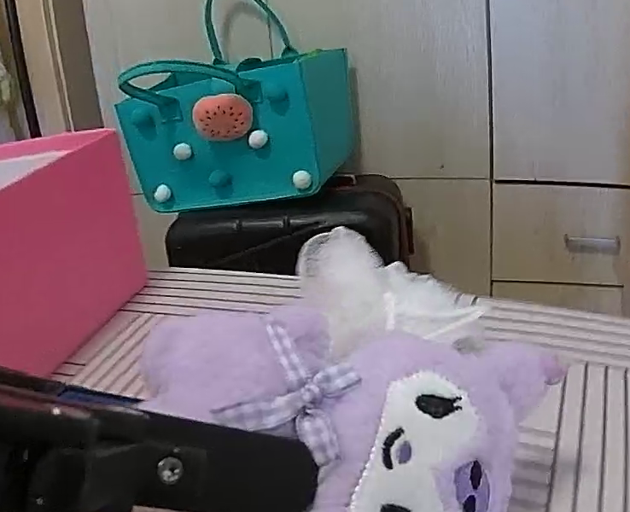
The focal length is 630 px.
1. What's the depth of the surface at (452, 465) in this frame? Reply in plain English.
The camera is 14.1 cm from the surface at (452, 465).
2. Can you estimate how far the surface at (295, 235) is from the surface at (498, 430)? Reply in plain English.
Just about 78.4 cm.
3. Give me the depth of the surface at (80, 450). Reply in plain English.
Around 8.0 cm.
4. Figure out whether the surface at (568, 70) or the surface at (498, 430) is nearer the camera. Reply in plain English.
The surface at (498, 430).
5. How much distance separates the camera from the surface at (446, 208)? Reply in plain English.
Somewhere near 108.7 cm.
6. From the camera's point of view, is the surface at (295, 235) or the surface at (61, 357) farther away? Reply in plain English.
The more distant is the surface at (295, 235).
